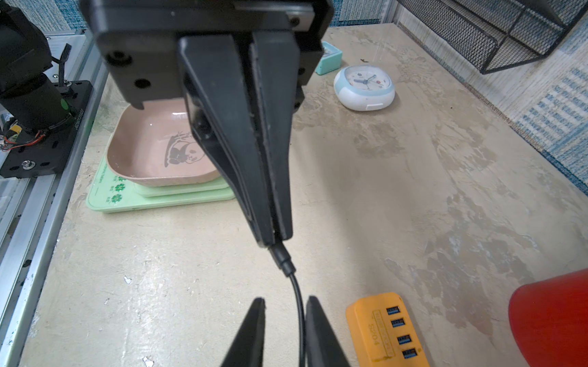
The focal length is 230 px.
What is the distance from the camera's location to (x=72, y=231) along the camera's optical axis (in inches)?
10.50

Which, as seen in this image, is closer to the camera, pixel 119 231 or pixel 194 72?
pixel 194 72

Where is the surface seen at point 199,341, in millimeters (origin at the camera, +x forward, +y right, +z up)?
(219, -91, -143)

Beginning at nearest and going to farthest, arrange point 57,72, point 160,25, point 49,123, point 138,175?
point 160,25 < point 138,175 < point 49,123 < point 57,72

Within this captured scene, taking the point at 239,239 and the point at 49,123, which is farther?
the point at 49,123

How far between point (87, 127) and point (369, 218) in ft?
1.50

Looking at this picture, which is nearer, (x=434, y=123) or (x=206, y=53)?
(x=206, y=53)

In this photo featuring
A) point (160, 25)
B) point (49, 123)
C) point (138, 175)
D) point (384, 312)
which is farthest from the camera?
point (49, 123)

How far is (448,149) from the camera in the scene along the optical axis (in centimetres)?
39.0

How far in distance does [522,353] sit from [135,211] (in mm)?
449

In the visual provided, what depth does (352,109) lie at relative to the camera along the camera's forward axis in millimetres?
424

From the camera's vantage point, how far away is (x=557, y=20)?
1.200ft

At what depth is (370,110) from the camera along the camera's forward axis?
432 mm

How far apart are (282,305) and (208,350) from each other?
3.10 inches

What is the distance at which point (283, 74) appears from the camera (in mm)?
101

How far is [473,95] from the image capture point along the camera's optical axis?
48.3cm

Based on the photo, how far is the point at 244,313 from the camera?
235mm

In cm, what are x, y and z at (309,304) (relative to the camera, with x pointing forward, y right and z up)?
(9.1, 0.6, -4.4)

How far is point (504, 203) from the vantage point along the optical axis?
337 millimetres

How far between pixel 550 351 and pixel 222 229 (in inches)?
13.30

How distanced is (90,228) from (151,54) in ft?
0.93

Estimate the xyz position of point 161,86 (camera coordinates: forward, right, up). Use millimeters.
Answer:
(106, -62, 42)

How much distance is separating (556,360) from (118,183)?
482mm
